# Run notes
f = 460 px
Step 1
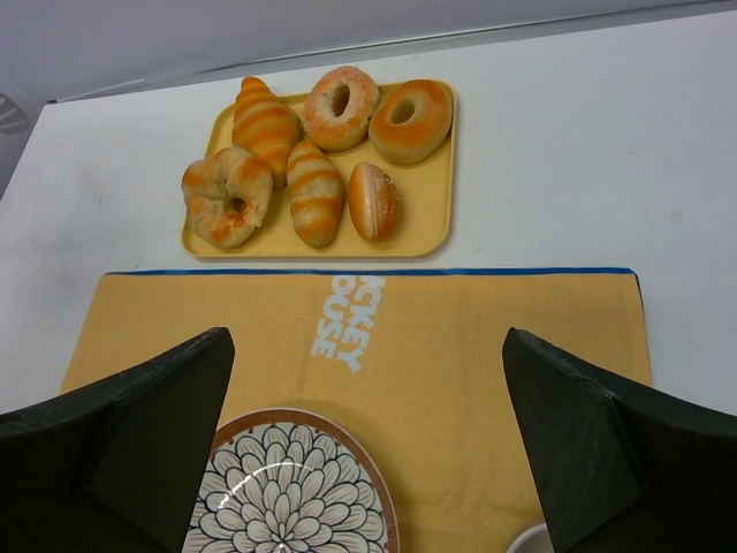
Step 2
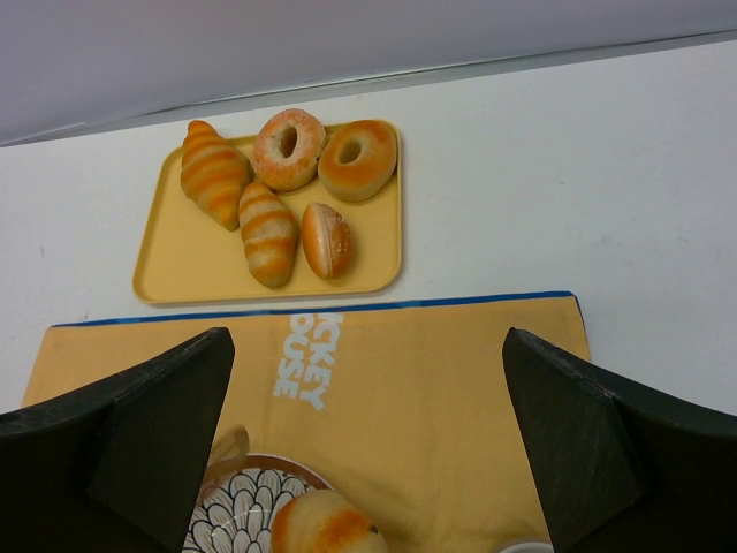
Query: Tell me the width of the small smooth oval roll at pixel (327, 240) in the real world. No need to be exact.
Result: 5cm
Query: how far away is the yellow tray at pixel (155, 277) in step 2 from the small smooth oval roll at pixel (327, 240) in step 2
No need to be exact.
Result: 22cm
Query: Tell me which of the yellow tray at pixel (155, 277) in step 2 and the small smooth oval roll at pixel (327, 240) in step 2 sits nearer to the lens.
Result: The small smooth oval roll
